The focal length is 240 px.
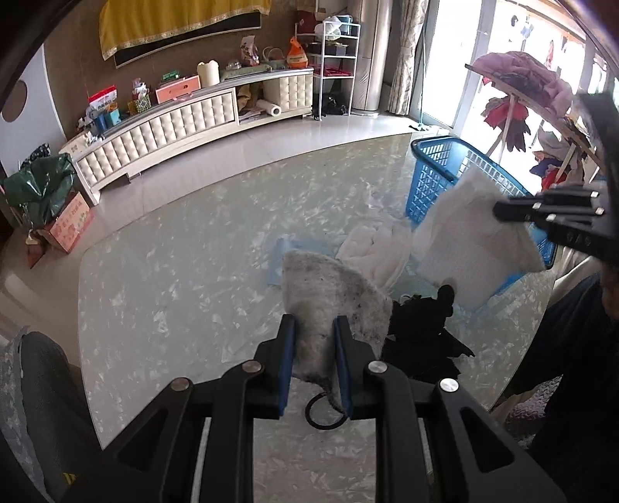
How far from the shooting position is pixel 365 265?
295mm

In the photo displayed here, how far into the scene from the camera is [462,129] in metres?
1.477

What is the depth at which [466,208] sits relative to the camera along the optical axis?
175 millimetres

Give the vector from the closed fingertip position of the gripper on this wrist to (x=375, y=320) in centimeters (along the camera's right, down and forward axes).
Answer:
(3.7, 0.1, 0.2)

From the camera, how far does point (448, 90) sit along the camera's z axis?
1373 mm

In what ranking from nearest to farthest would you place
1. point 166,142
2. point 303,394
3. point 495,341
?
point 303,394 < point 495,341 < point 166,142

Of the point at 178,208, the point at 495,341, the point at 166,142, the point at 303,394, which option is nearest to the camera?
the point at 303,394

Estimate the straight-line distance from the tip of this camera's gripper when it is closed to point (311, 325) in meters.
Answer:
0.021

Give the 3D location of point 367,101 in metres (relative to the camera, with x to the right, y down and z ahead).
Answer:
(0.457, -1.322, 1.617)

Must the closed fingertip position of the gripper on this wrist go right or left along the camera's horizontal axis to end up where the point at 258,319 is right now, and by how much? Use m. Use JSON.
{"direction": "left", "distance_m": 0.066}

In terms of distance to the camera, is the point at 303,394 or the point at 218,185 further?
the point at 218,185

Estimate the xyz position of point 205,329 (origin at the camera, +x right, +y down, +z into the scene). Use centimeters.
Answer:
(-13.3, 8.7, 26.5)

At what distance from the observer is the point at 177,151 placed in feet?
3.923

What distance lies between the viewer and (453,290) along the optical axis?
22.5cm

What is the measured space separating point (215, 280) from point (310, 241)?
149 millimetres

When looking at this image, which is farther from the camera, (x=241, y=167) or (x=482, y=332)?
(x=241, y=167)

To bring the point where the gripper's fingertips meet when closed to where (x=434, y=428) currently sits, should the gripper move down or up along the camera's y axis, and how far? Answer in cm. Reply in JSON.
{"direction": "down", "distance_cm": 1.9}

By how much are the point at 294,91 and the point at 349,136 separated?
520 mm

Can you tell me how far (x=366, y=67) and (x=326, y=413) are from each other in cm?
207.2

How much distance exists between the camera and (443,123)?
5.230 feet

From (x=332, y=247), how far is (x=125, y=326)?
33.3 cm

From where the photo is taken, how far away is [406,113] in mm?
1757

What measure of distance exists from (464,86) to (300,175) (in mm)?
1913

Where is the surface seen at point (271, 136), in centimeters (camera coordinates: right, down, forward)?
(-27.2, -81.1, 139.2)

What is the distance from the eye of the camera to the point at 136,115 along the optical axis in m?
0.851

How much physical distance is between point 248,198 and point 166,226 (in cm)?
15.8

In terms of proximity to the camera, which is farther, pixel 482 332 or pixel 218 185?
pixel 218 185
